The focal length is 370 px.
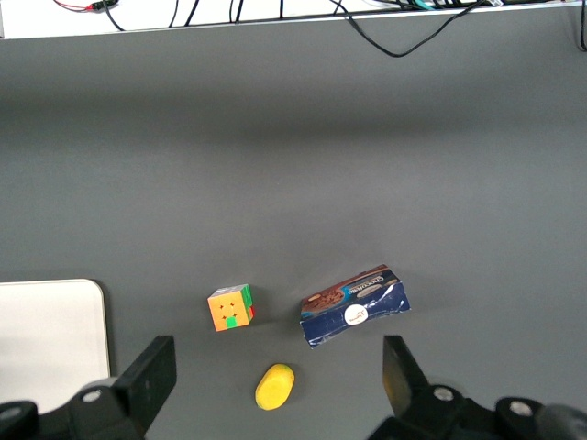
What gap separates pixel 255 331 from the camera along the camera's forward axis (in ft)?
2.080

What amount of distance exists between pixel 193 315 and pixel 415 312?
387 mm

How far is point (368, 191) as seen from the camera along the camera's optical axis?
0.621 metres

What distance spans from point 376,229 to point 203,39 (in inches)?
17.06

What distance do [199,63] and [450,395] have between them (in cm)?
63.6

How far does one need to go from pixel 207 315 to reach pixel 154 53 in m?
0.457

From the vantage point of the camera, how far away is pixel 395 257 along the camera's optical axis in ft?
2.051

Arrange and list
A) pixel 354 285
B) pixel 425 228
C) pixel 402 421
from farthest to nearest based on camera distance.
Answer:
pixel 425 228 > pixel 354 285 > pixel 402 421

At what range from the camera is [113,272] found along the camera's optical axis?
0.636 m

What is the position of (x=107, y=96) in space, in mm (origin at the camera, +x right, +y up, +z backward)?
(-324, 205, -621)

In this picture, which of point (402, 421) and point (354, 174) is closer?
point (402, 421)

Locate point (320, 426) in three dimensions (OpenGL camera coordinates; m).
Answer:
(0.038, -0.369, -0.644)

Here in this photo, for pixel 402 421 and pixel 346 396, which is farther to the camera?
pixel 346 396

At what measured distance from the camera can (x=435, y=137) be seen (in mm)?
616

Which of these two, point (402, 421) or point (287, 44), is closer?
point (402, 421)

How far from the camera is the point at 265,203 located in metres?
0.625

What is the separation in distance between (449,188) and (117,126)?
574 mm

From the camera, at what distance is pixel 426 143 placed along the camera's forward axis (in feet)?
2.024

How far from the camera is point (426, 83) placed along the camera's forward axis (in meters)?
0.612

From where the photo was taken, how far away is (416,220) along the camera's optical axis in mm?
622

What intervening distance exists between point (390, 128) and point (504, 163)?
20.2 cm

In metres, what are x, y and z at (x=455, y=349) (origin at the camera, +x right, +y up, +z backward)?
(0.270, -0.229, -0.633)

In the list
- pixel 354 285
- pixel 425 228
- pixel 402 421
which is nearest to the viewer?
pixel 402 421
